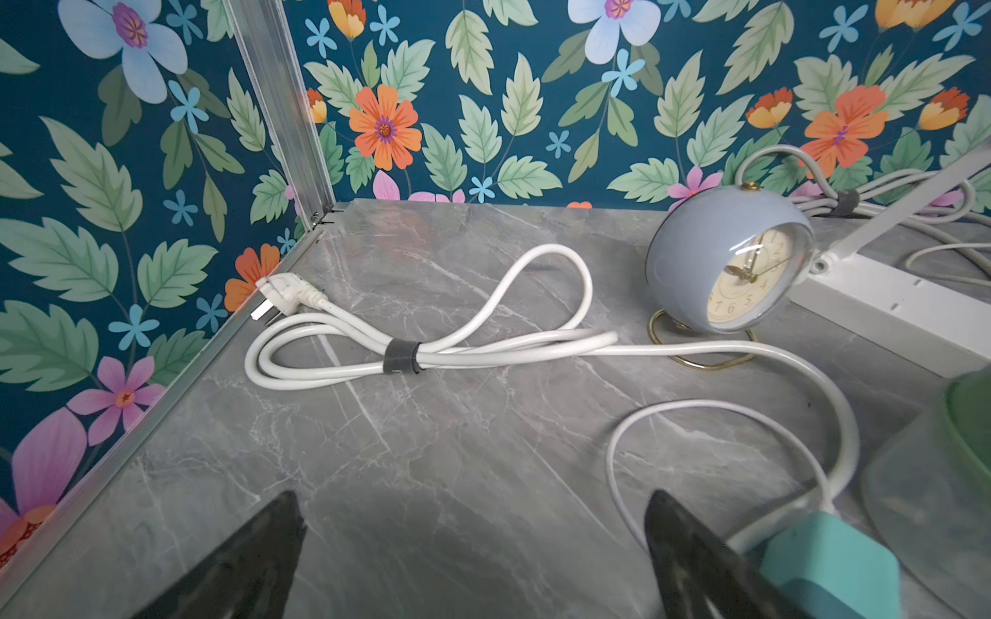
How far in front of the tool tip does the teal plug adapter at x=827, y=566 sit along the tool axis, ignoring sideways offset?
9 mm.

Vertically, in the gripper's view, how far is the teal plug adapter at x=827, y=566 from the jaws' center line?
Down by 42 mm.

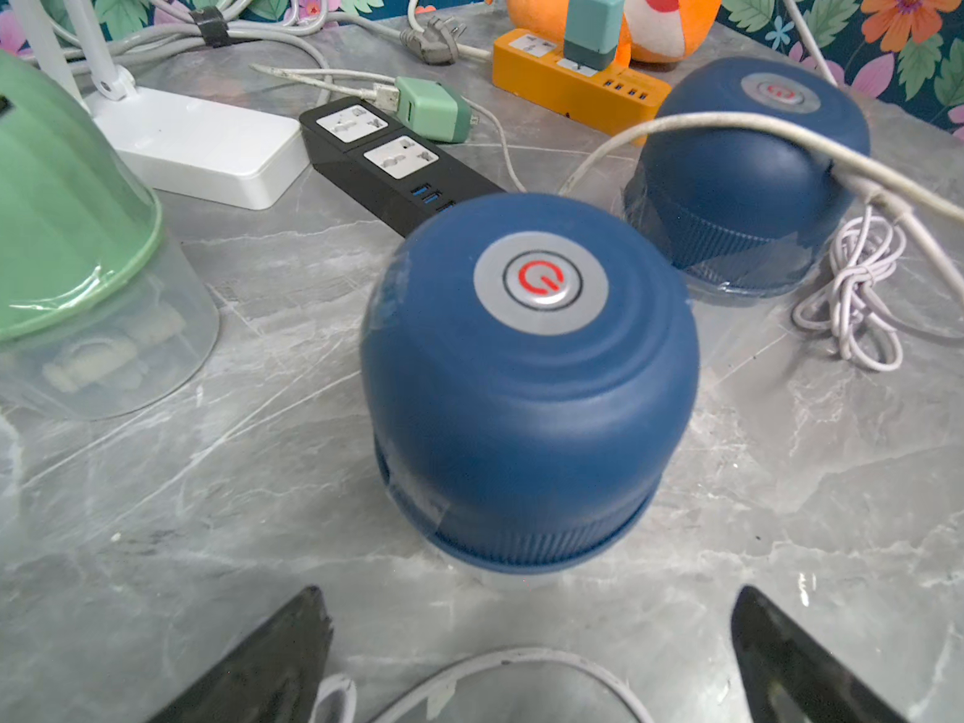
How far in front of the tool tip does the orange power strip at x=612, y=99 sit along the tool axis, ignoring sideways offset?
336 mm.

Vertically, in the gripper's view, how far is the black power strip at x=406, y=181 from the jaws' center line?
Up by 72 mm.

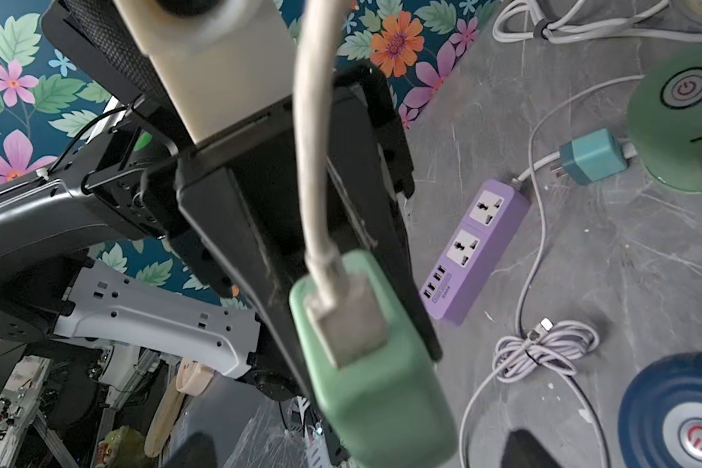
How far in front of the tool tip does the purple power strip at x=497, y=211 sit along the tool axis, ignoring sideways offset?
355 mm.

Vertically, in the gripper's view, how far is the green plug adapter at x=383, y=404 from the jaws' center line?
Up by 18 mm.

